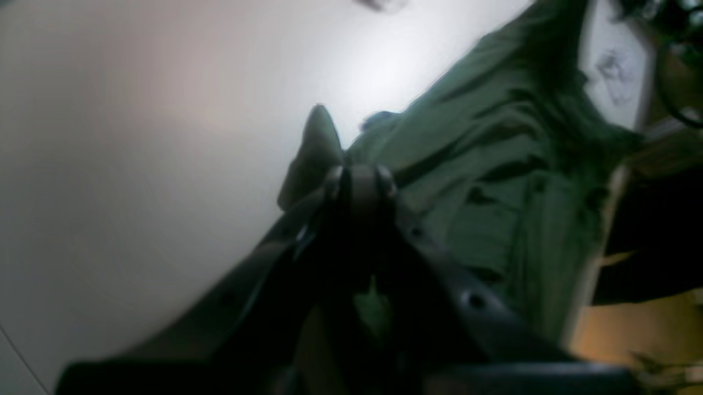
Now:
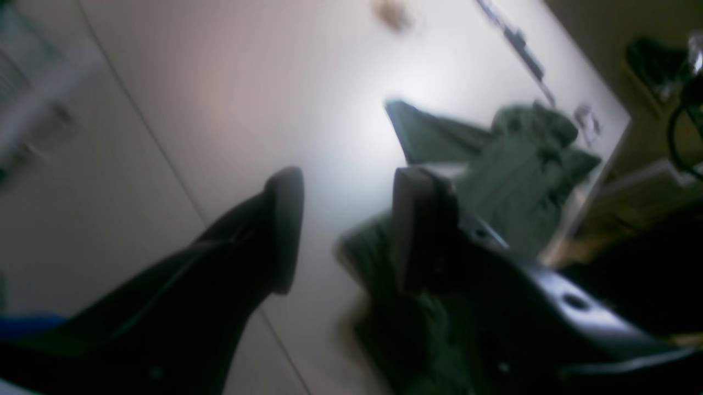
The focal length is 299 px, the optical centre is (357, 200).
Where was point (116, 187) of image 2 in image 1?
out of view
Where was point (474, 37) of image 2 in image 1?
out of view
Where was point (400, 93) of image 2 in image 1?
[377, 99]
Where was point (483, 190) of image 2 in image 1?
[504, 218]
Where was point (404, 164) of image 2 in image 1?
hidden
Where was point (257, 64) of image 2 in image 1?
[141, 116]
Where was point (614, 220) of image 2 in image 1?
[634, 175]
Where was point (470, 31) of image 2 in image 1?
out of view
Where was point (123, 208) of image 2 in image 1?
out of view
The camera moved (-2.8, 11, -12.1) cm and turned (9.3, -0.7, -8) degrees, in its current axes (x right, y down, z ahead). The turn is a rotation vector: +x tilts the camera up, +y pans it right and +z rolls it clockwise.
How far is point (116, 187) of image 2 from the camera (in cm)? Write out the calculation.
Same point in image 1: out of view, so can't triangulate
Depth by eye: about 22.8 cm
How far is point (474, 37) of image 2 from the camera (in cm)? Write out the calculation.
Same point in image 1: out of view, so can't triangulate
Depth by eye: about 63.9 cm
